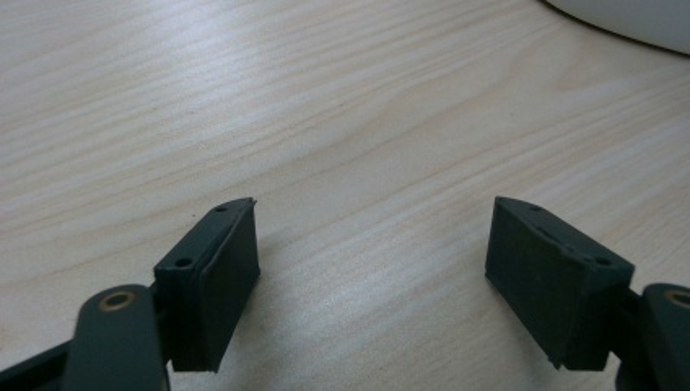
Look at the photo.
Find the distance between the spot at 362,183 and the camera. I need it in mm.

121 millimeters

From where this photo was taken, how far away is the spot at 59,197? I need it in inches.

5 inches

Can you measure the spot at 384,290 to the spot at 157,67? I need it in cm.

13 centimeters

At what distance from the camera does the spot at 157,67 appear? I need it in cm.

15 centimeters

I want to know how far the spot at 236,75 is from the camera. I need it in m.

0.15 meters

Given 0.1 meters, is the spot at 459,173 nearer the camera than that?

no

